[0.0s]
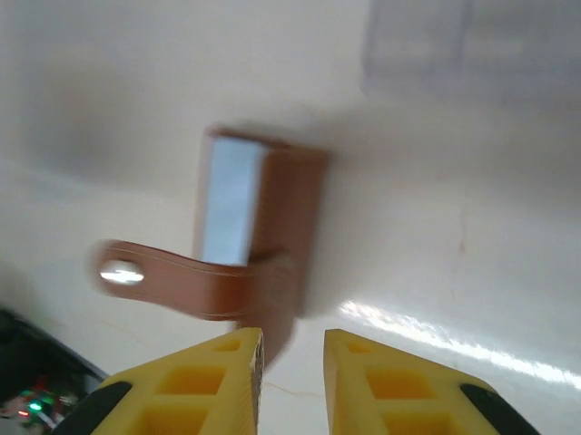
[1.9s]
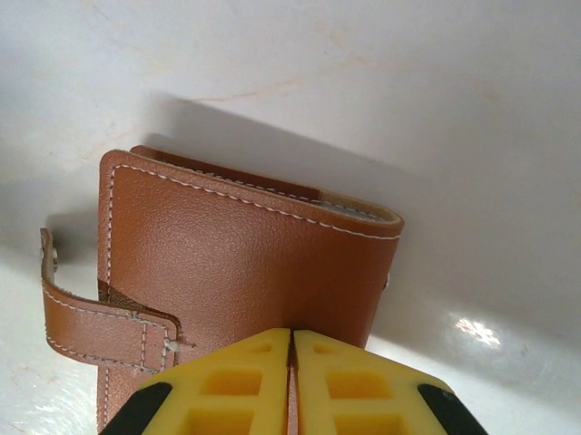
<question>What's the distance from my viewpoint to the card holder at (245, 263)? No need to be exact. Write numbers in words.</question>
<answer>eight centimetres</answer>
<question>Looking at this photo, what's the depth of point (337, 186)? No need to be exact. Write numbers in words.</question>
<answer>nine centimetres</answer>
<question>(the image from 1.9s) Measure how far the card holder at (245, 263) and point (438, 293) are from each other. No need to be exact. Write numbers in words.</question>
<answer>five centimetres</answer>
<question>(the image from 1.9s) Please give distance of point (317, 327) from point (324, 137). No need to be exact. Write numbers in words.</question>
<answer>five centimetres</answer>
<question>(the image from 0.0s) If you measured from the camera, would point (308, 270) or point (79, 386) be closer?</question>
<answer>point (308, 270)</answer>
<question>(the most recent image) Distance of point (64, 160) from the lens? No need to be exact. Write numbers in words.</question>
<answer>twelve centimetres</answer>
